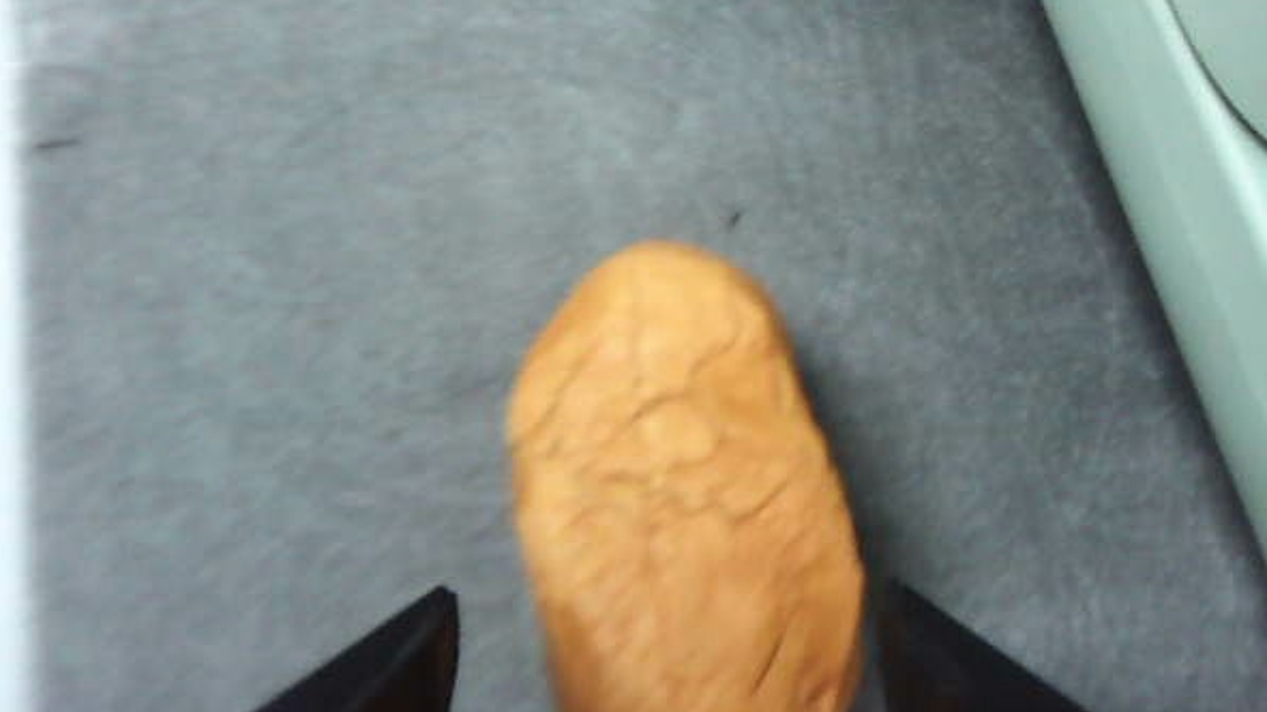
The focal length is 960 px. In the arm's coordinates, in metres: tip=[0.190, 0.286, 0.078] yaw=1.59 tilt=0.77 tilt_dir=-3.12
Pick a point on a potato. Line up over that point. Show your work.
Potato: at (684, 537)
Going straight down, the gripper lands at: (673, 629)
Error right in the image ≈ 0.001 m
Error up in the image ≈ 0.012 m
Image right, in the arm's axes = (cos(yaw), sin(yaw)) = (cos(1.59), sin(1.59)) = (-0.019, 1.000)
Image up, in the arm's axes = (-sin(yaw), cos(yaw)) = (-1.000, -0.019)
Move = error right × image right + error up × image up = 0.001 × (-0.019, 1.000) + 0.012 × (-1.000, -0.019) = (-0.012, 0.001) m
Target = tip + move = (0.190, 0.286) + (-0.012, 0.001) = (0.178, 0.287) m
Distance to move = √((-0.012)² + 0.001²) = 0.012 m
Lined up before the move (within 0.02 m)? 0.012 < 0.02, so yes
